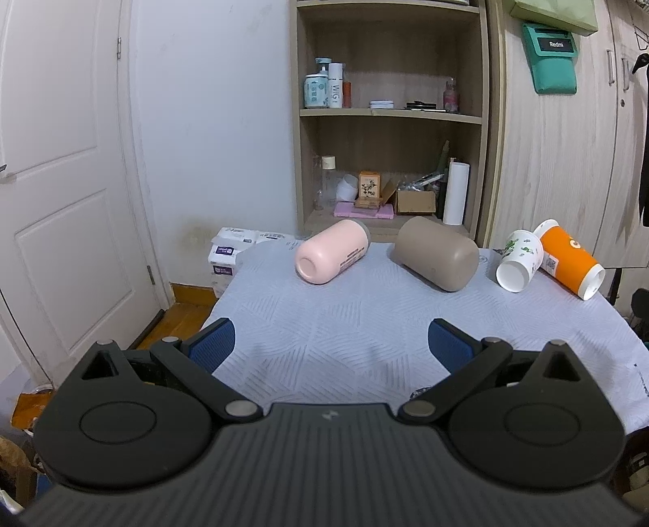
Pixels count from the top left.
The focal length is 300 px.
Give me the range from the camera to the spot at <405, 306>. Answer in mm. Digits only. 359
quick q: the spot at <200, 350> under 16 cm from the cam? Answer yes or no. Yes.
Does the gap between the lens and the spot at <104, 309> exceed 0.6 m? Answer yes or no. Yes.
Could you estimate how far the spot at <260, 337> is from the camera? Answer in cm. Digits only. 30.9
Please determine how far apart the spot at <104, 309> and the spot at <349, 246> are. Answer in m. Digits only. 1.213
